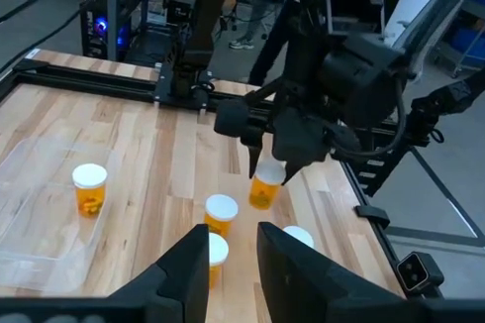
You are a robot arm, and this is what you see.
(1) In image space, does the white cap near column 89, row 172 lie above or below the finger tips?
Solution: The white cap near column 89, row 172 appears above the finger tips in the image.
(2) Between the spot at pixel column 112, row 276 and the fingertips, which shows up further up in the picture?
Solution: The fingertips are further up in the picture.
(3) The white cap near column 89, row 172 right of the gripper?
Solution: nope
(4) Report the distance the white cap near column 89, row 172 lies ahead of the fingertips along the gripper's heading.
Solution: 32.0 centimetres from the fingertips.
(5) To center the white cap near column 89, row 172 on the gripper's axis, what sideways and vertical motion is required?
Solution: It's 17.3 centimetres left and 8.4 centimetres down.
